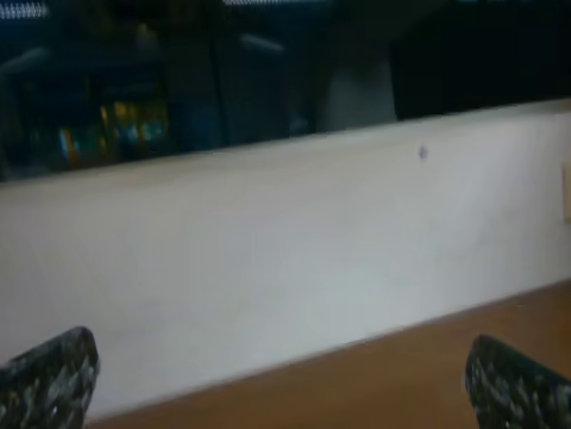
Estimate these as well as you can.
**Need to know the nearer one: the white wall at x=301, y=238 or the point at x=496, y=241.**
the white wall at x=301, y=238

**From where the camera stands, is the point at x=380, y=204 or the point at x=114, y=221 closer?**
the point at x=114, y=221

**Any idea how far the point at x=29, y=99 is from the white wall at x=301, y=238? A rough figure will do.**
485 mm

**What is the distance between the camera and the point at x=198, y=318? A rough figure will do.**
651 mm

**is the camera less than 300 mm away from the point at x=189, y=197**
no

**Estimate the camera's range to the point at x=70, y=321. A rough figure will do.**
601 mm

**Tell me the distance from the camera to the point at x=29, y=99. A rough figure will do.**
593 mm

